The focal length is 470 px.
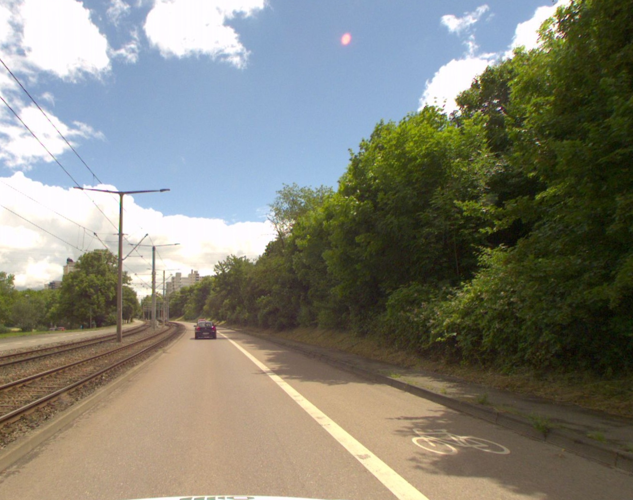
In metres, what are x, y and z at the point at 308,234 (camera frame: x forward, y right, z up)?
(32.68, -0.81, 0.95)

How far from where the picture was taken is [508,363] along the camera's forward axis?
416 inches

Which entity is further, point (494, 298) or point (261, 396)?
point (494, 298)

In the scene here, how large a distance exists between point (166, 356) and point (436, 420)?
14376 mm

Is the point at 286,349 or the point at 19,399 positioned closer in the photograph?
the point at 19,399

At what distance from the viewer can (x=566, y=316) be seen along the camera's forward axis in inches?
322

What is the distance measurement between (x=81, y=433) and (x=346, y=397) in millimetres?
5162

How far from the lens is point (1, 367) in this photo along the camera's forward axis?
1306 centimetres

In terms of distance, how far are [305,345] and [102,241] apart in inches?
608

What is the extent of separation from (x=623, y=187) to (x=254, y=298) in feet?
160

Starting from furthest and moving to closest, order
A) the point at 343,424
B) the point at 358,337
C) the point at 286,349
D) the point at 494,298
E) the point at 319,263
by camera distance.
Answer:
1. the point at 319,263
2. the point at 286,349
3. the point at 358,337
4. the point at 494,298
5. the point at 343,424

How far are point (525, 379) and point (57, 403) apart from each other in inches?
356

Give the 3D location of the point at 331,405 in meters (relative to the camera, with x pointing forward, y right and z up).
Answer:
(8.27, 0.22, -2.68)

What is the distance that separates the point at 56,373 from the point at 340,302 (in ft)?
48.5

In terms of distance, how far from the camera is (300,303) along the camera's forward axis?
31988mm

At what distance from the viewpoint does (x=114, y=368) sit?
46.9 ft

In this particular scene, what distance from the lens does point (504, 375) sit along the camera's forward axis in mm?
10552

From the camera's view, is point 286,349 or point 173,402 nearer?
point 173,402

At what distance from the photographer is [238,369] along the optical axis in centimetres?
1434

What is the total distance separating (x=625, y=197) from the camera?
7526mm

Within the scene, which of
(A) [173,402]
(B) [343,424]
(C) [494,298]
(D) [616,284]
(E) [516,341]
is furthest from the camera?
(C) [494,298]

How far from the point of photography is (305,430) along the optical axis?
246 inches

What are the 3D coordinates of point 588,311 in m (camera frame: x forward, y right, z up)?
(9.02, 4.35, -1.09)
